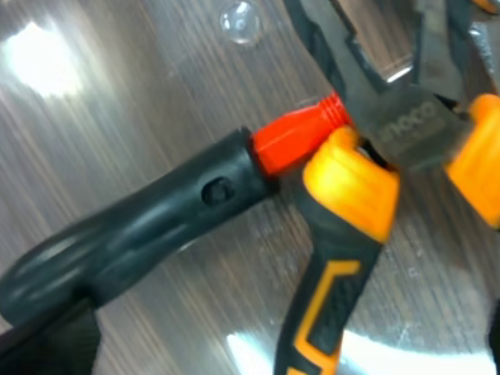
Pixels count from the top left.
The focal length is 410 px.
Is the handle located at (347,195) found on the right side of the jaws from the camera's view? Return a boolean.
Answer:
True
